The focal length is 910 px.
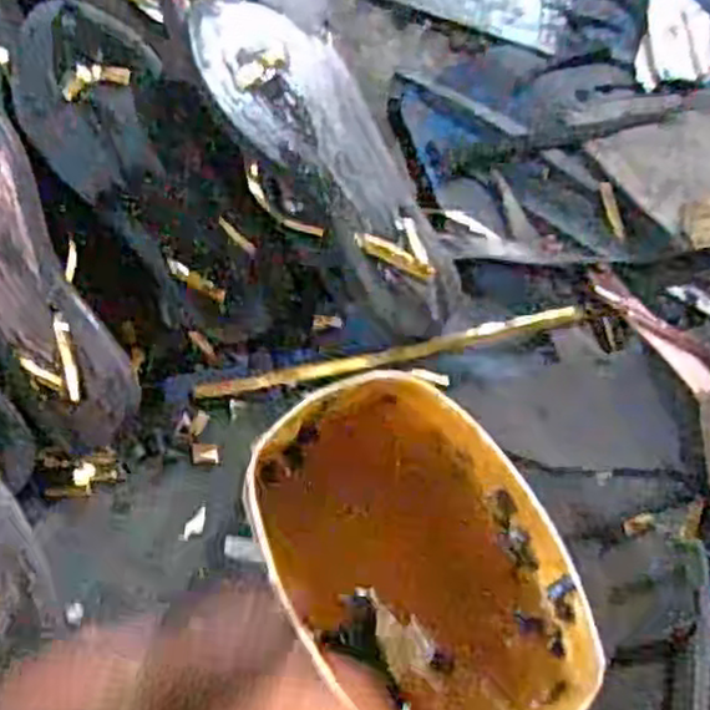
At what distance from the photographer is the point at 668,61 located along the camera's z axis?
0.660 m

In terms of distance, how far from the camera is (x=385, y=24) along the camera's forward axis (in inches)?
25.48

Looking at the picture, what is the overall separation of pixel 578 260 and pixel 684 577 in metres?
0.201

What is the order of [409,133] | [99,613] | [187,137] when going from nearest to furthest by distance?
[99,613] < [187,137] < [409,133]

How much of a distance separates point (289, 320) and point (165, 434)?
103 millimetres

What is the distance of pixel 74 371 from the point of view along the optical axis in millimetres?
493

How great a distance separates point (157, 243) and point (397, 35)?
0.775 ft

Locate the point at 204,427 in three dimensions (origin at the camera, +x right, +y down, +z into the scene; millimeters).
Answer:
(-91, 44, 538)

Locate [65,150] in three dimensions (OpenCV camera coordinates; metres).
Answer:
(-0.171, -0.121, 0.524)

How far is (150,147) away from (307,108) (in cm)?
9.7

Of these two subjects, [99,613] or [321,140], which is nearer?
[99,613]

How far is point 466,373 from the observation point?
56.3cm

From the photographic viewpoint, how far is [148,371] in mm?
536

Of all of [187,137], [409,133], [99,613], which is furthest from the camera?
[409,133]

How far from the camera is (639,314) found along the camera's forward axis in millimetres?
591

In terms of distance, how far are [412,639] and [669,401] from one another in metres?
0.220

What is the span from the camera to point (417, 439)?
0.479 m

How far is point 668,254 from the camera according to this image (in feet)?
2.003

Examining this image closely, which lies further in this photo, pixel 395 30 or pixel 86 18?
pixel 395 30

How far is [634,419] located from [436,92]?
25.1 cm

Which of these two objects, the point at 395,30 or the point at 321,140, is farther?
the point at 395,30

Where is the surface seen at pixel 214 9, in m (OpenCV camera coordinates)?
(-0.086, -0.208, 0.551)

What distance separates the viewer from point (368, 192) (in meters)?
0.563
